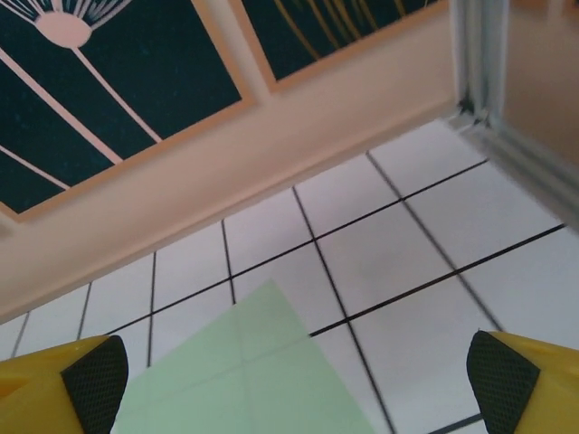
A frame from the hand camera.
### Range to the sheet at (245, 371)? I need it in cm.
31.2

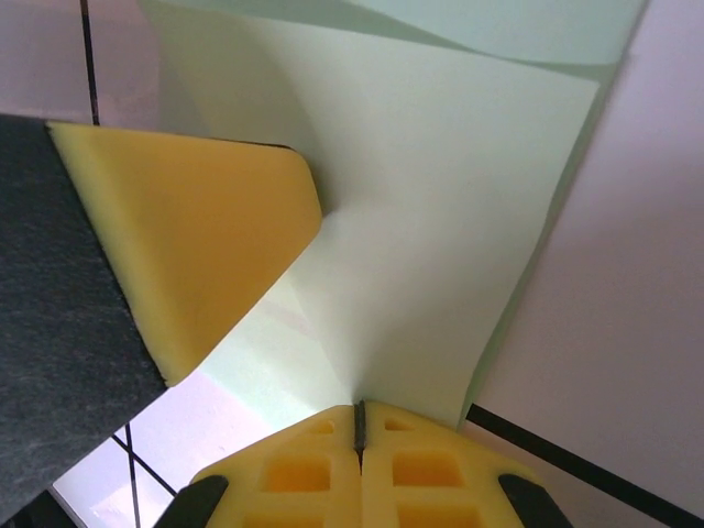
### Range to the sheet at (440, 220)? I need it in cm.
7.3

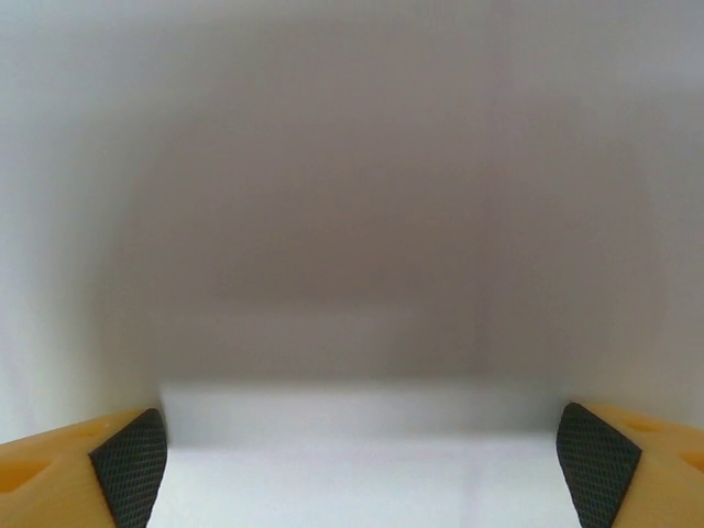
### Range to the pale sheet at (352, 474)? I need it in cm.
10.1

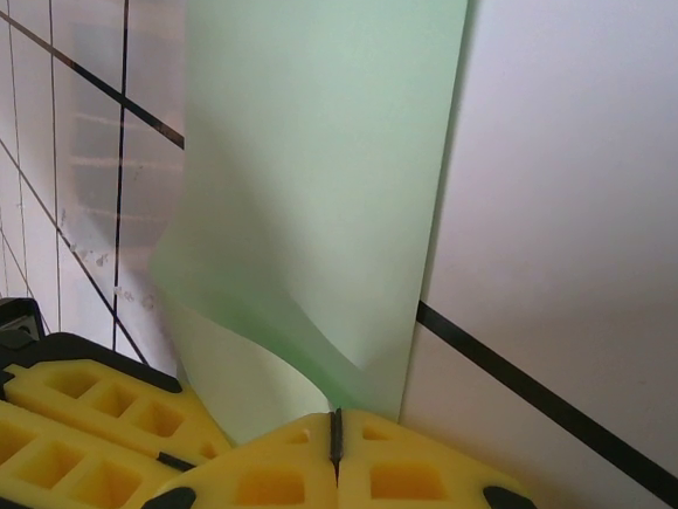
### Range to the curled paper at (316, 158)? I need it in cm.
10.0

